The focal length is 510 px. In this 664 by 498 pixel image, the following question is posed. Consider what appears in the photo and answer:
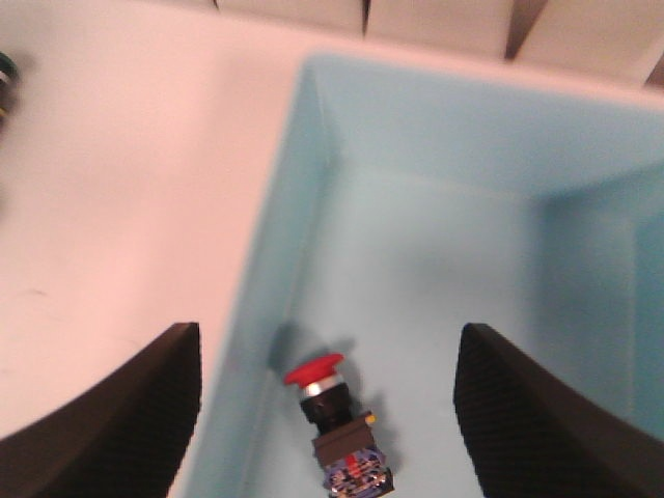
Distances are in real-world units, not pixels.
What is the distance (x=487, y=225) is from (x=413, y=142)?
8.3 cm

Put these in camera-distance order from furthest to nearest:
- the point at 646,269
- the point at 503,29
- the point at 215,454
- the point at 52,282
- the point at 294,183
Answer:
the point at 503,29 > the point at 52,282 > the point at 646,269 > the point at 294,183 > the point at 215,454

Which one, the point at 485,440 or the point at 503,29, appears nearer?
the point at 485,440

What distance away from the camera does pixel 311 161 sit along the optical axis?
326mm

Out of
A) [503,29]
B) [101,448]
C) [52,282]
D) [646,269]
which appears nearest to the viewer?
[101,448]

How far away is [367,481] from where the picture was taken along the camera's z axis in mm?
280

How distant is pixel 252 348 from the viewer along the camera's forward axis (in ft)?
0.890

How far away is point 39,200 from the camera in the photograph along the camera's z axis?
37.5 cm

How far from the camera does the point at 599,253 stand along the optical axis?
35.2cm

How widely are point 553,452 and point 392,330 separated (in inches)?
10.41

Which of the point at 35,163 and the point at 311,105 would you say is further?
the point at 35,163

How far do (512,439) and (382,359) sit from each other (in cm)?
24.6

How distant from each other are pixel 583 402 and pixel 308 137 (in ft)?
0.812

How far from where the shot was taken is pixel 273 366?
32.4cm

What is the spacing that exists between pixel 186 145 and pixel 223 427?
224mm

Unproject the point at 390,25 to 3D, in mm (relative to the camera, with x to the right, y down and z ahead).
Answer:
(47, -160, 389)

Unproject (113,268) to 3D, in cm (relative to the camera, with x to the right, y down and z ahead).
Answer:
(-14.9, 2.2, 35.6)

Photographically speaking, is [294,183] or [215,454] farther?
[294,183]

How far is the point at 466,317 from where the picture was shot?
33.9cm

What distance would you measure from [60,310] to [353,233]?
20.4cm

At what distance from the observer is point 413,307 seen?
34.1 cm

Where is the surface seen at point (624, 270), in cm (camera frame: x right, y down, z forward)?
(19.9, 2.2, 34.7)

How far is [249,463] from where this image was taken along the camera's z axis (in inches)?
12.11
